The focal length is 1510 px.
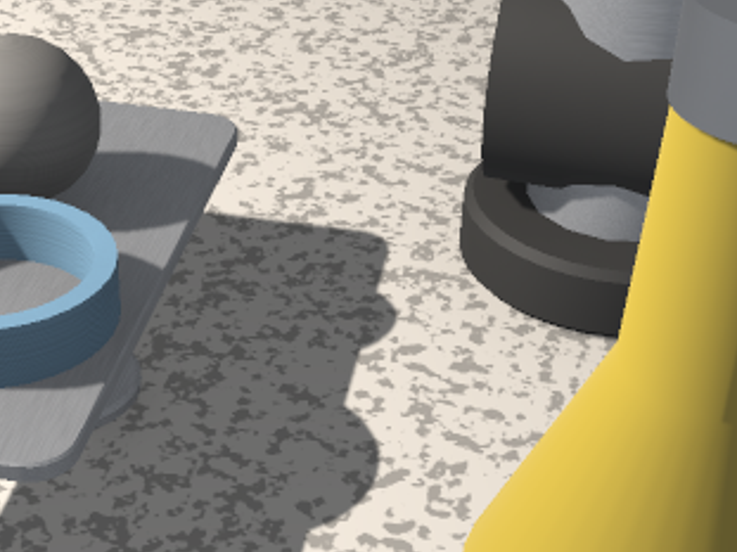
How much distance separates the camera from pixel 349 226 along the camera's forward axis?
75.4cm

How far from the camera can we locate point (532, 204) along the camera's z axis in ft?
2.327

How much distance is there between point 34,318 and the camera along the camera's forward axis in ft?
1.665

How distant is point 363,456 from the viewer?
1.970 ft

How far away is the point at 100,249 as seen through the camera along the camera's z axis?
546mm
